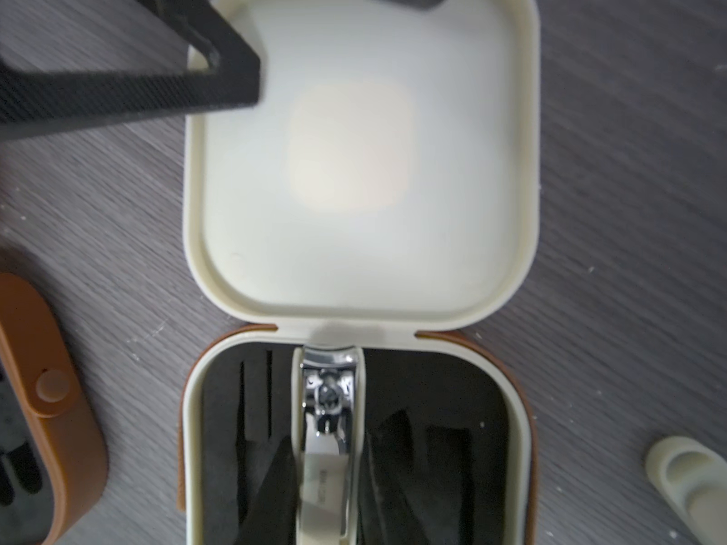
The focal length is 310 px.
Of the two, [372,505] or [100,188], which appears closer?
[372,505]

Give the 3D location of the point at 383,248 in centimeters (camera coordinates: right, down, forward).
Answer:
(0.6, -0.7, 9.6)

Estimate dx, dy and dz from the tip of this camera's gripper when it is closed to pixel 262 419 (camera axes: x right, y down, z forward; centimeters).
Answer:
(-2.5, -0.7, 0.1)

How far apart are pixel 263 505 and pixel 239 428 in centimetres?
4.2

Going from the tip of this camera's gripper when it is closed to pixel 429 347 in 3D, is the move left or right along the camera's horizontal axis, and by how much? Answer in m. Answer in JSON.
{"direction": "right", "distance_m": 0.027}

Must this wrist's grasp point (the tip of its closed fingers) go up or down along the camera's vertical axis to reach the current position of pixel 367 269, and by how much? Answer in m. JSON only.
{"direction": "up", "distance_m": 0.052}

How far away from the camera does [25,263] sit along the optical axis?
0.373 ft

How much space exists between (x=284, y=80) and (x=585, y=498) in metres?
0.162

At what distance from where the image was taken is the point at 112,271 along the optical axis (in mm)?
112

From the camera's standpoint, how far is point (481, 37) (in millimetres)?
97

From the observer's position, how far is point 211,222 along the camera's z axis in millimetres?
97

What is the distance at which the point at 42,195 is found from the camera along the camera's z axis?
0.111 meters

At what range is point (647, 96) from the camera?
99 millimetres

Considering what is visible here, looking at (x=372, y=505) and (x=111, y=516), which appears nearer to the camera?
(x=372, y=505)

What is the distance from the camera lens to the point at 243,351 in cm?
9.4

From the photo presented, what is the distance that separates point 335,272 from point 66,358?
11.2 centimetres

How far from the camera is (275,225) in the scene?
9.7 centimetres

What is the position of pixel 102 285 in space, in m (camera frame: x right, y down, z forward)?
(-0.103, 0.005, 0.112)

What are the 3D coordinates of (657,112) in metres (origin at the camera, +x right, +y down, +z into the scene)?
(0.087, -0.045, 0.099)

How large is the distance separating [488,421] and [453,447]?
0.013m

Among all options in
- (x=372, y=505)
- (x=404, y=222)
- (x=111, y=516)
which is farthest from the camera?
(x=111, y=516)

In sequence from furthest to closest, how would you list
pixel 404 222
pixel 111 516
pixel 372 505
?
1. pixel 111 516
2. pixel 404 222
3. pixel 372 505

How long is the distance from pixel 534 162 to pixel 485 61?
3.2 centimetres

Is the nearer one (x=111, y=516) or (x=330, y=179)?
(x=330, y=179)

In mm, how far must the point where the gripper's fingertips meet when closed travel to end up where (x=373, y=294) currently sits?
46

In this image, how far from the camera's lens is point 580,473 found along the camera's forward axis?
0.107m

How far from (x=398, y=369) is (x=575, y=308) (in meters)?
0.060
